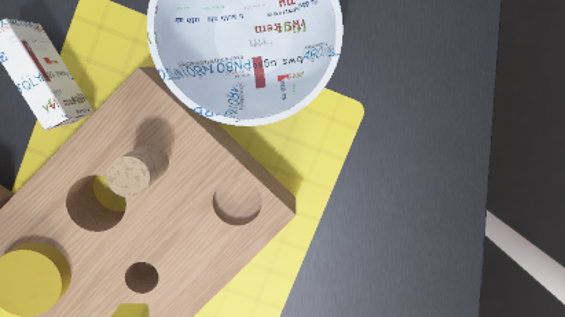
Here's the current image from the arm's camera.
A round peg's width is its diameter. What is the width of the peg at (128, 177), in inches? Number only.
1.1
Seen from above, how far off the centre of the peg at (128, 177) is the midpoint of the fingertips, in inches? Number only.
5.1
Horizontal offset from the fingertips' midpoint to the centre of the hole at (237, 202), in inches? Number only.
3.1
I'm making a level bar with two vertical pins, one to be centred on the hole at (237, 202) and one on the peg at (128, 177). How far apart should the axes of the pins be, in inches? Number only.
3.0
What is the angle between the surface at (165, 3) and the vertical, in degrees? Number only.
7
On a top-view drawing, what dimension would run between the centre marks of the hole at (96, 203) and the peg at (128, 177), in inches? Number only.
2.2
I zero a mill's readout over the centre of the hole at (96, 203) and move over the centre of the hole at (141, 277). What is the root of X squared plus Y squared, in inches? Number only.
2.8
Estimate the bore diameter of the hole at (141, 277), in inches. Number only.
1.1
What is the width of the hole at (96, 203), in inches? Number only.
1.8
